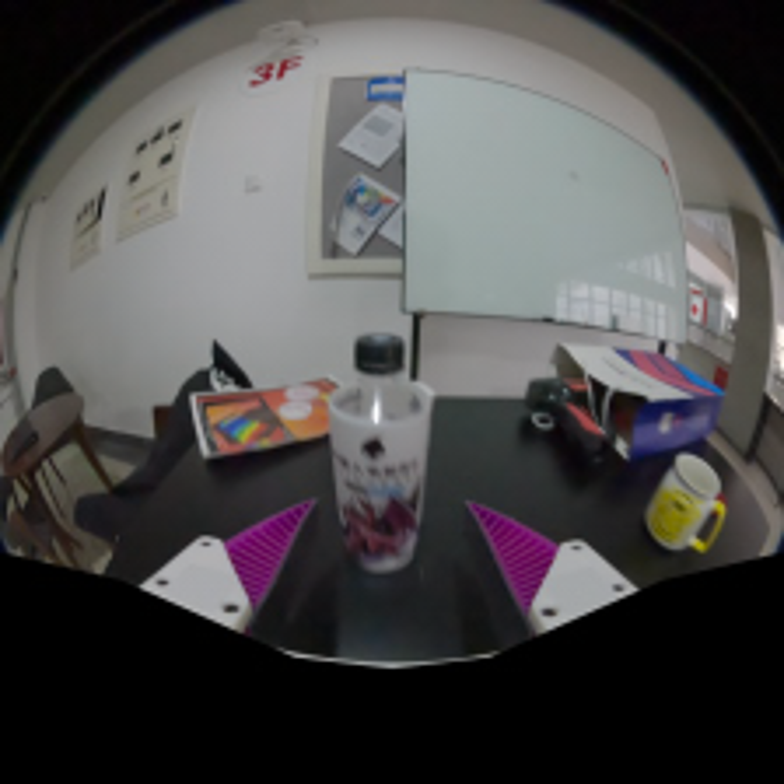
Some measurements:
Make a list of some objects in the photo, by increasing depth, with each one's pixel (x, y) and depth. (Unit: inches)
clear plastic bottle: [379, 425], 6.7 in
black and red handheld tool: [561, 404], 17.2 in
orange book: [246, 421], 17.5 in

